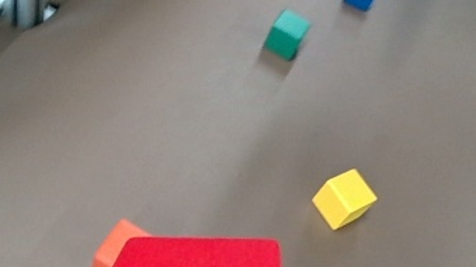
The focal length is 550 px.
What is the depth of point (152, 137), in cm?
68.9
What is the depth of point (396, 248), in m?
0.700
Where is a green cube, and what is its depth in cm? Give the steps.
Position in the image: (289, 30)
Edges: (277, 54), (297, 15)
Apparent size = sqrt((297 - 277)^2 + (54 - 15)^2) = 44 px
True size: about 6.7 cm
Distance from the camera = focal length * true size / apparent size = 550 * 6.7 / 44 = 83.8 cm
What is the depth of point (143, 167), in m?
0.658
